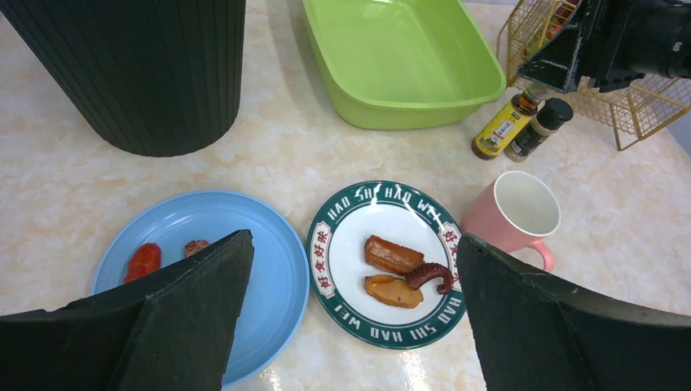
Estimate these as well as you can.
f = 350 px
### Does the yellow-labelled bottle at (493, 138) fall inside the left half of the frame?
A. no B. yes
A

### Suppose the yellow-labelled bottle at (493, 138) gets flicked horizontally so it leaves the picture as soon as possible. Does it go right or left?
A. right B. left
A

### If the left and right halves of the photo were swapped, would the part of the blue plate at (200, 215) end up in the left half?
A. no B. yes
A

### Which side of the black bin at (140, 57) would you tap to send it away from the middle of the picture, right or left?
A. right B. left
A

